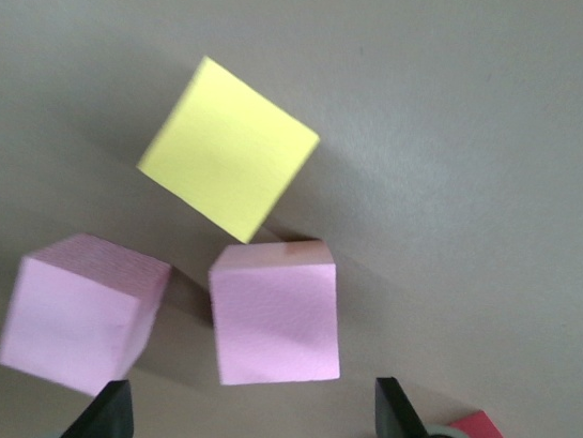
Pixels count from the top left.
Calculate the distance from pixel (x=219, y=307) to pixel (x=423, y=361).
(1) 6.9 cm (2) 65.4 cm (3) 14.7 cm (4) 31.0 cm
3
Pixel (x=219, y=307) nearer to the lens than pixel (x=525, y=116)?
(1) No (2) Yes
2
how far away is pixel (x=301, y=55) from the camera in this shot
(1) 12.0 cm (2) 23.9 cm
2
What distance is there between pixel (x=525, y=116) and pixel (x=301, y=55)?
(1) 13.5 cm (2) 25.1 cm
1
